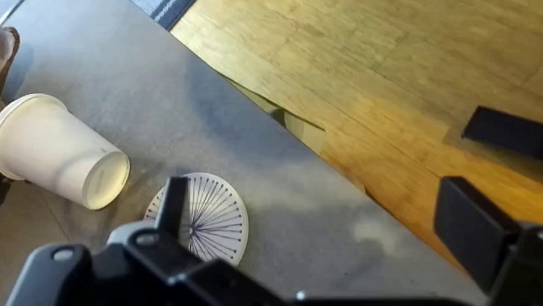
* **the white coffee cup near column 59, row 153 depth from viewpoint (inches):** 15.3
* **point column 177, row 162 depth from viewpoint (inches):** 16.6
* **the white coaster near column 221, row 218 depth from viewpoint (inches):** 14.9
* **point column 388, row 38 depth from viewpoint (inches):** 49.9
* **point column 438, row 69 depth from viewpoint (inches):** 46.7
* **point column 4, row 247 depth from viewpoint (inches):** 18.2
